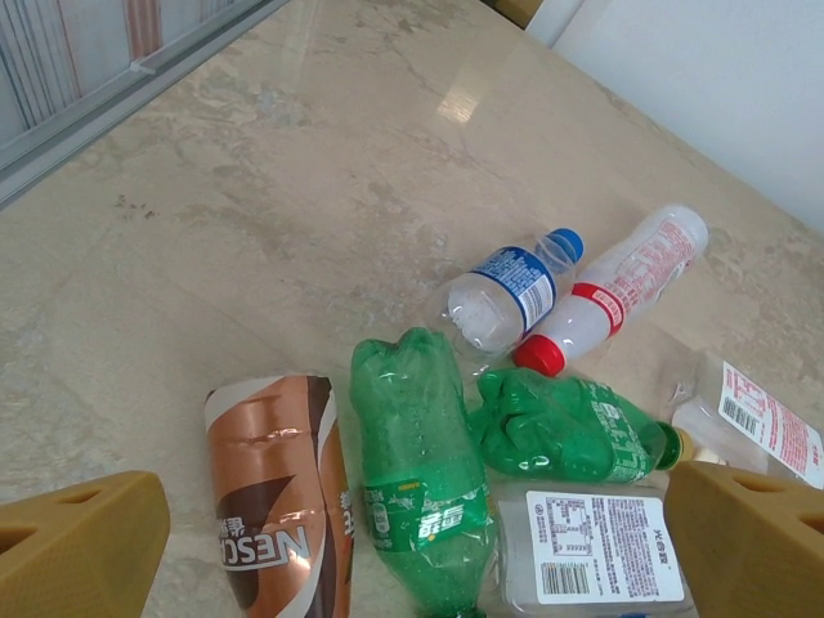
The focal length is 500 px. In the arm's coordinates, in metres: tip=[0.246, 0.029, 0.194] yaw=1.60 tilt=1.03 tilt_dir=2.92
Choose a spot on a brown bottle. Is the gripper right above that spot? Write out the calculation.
Brown bottle: pixel (278, 475)
Where the gripper would land: (287, 544)
Offset right in the image ≈ -0.007 m
Offset up in the image ≈ 0.025 m
Image right, in the arm's axes = (cos(yaw), sin(yaw)) = (cos(1.60), sin(1.60)) = (-0.029, 1.000)
Image up, in the arm's axes = (-sin(yaw), cos(yaw)) = (-1.000, -0.029)
Move = offset right · image right + offset up · image up = -0.007 · (-0.029, 1.000) + 0.025 · (-1.000, -0.029) = (-0.025, -0.008) m
Goal = tip + move = (0.246, 0.029) + (-0.025, -0.008) = (0.221, 0.021) m
Distance to move = √((-0.025)² + (-0.008)²) = 0.026 m
Lined up (within 0.02 m)? 0.026 ≥ 0.02, so no
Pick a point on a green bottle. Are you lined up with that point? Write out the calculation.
Green bottle: pixel (425, 477)
Where the gripper would land: (287, 544)
Offset right in the image ≈ 0.059 m
Offset up in the image ≈ 0.030 m
Image right, in the arm's axes = (cos(yaw), sin(yaw)) = (cos(1.60), sin(1.60)) = (-0.029, 1.000)
Image up, in the arm's axes = (-sin(yaw), cos(yaw)) = (-1.000, -0.029)
Move = offset right · image right + offset up · image up = 0.059 · (-0.029, 1.000) + 0.030 · (-1.000, -0.029) = (-0.032, 0.058) m
Goal = tip + move = (0.246, 0.029) + (-0.032, 0.058) = (0.214, 0.087) m
Distance to move = √((-0.032)² + 0.058²) = 0.066 m
Lined up (within 0.02 m)? 0.066 ≥ 0.02, so no
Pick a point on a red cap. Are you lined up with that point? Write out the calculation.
Red cap: pixel (538, 354)
Where the gripper would land: (287, 544)
Offset right in the image ≈ 0.153 m
Offset up in the image ≈ 0.121 m
Image right, in the arm's axes = (cos(yaw), sin(yaw)) = (cos(1.60), sin(1.60)) = (-0.029, 1.000)
Image up, in the arm's axes = (-sin(yaw), cos(yaw)) = (-1.000, -0.029)
Move = offset right · image right + offset up · image up = 0.153 · (-0.029, 1.000) + 0.121 · (-1.000, -0.029) = (-0.125, 0.149) m
Goal = tip + move = (0.246, 0.029) + (-0.125, 0.149) = (0.121, 0.178) m
Distance to move = √((-0.125)² + 0.149²) = 0.194 m
Lined up (within 0.02 m)? 0.194 ≥ 0.02, so no
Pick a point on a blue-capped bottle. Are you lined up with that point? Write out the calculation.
Blue-capped bottle: pixel (484, 309)
Where the gripper would land: (287, 544)
Offset right in the image ≈ 0.097 m
Offset up in the image ≈ 0.126 m
Image right, in the arm's axes = (cos(yaw), sin(yaw)) = (cos(1.60), sin(1.60)) = (-0.029, 1.000)
Image up, in the arm's axes = (-sin(yaw), cos(yaw)) = (-1.000, -0.029)
Move = offset right · image right + offset up · image up = 0.097 · (-0.029, 1.000) + 0.126 · (-1.000, -0.029) = (-0.129, 0.093) m
Goal = tip + move = (0.246, 0.029) + (-0.129, 0.093) = (0.117, 0.122) m
Distance to move = √((-0.129)² + 0.093²) = 0.159 m
Lined up (within 0.02 m)? 0.159 ≥ 0.02, so no
